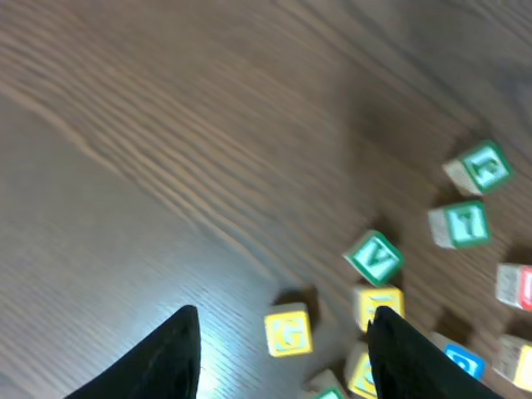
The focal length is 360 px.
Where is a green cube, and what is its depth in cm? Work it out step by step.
Location: (460, 228)
Endpoints: (454, 205), (464, 247)
Span in pixels = √((464 - 454)² + (247 - 205)²) = 43 px
Real span ≈ 3.2 cm
Distance = focal length · real span / span in pixels = 360 · 3.2 / 43 = 26.8 cm
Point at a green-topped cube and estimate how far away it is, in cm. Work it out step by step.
Location: (374, 256)
Endpoints: (358, 240), (392, 275)
Span in pixels = √((392 - 358)² + (275 - 240)²) = 49 px
Real span ≈ 3.5 cm
Distance = focal length · real span / span in pixels = 360 · 3.5 / 49 = 25.7 cm
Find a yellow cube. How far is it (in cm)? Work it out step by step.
Location: (287, 327)
Endpoints: (266, 333), (310, 327)
Span in pixels = √((310 - 266)² + (333 - 327)²) = 44 px
Real span ≈ 3.2 cm
Distance = focal length · real span / span in pixels = 360 · 3.2 / 44 = 26.2 cm
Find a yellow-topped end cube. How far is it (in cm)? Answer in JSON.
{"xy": [371, 297], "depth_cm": 26.2}
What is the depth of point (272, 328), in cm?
26.3
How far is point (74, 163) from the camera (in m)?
0.306
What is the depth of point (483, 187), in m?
0.267
